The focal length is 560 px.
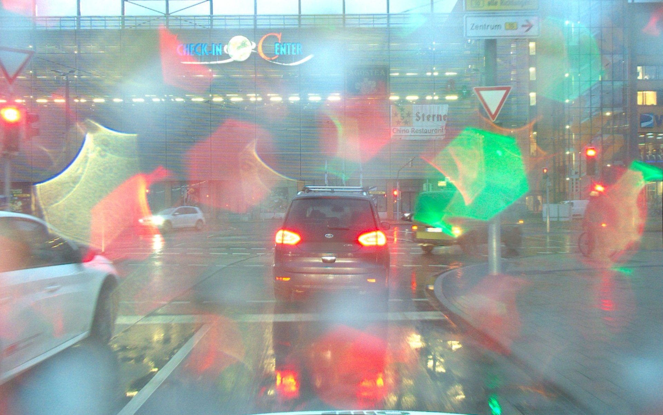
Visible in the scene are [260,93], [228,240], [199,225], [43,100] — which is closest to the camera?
[228,240]

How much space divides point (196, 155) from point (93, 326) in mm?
63357

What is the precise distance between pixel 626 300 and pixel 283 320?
5.07 m

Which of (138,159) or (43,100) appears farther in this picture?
(138,159)

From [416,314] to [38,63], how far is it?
29.2 ft

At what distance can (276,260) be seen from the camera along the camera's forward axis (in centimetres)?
806

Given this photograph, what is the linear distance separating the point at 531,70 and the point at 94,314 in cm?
1006

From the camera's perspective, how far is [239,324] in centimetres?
775

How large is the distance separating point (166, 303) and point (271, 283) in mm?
1870

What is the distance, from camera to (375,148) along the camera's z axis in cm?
6680

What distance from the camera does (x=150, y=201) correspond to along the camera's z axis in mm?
67371

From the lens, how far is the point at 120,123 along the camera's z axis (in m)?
67.0

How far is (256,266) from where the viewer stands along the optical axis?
314 inches

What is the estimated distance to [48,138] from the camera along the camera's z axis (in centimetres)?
1130

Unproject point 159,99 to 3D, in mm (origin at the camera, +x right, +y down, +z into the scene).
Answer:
(-21266, -11955, 66736)

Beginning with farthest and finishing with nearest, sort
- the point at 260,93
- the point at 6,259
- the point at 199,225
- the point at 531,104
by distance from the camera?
the point at 260,93
the point at 199,225
the point at 531,104
the point at 6,259

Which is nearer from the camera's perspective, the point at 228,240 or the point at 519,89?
the point at 228,240

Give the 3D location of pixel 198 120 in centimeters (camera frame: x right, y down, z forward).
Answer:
(-1660, -959, 6698)

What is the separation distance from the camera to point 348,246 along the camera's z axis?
26.2 ft

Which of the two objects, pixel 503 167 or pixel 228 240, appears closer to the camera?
pixel 228 240

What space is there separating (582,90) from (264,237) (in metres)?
7.82

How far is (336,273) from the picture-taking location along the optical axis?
793cm

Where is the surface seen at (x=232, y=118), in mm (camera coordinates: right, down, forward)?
(-12495, -9856, 67063)
